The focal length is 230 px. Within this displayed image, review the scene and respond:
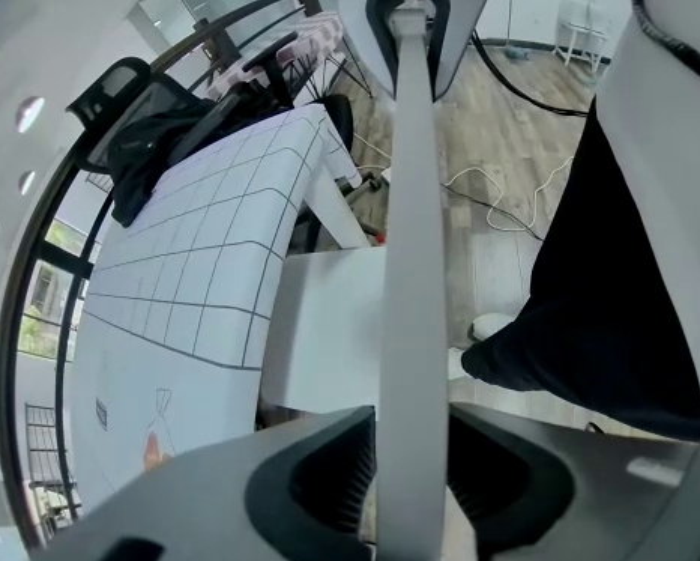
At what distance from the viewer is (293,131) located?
0.961 feet

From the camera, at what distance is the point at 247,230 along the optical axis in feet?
0.803

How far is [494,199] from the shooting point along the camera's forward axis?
3.042 feet

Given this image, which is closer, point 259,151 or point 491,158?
point 259,151

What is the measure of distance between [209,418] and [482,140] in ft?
5.201

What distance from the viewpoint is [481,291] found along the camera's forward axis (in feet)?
2.663

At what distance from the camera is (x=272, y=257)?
241 mm

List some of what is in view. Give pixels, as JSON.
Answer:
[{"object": "rail", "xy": [410, 292]}]

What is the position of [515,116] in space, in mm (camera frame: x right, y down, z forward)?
(1019, -1120, 1073)

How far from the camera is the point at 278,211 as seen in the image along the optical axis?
0.831 ft

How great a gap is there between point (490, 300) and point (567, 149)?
111.3cm

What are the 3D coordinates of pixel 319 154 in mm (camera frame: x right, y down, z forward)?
(-50, -188, 325)

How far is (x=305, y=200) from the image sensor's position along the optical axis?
1.421ft

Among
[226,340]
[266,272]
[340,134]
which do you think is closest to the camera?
[226,340]

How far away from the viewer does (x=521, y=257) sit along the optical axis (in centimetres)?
78.9

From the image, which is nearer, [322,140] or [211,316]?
[211,316]

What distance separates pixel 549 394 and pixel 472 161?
1187 mm

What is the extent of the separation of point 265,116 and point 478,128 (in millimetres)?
1204
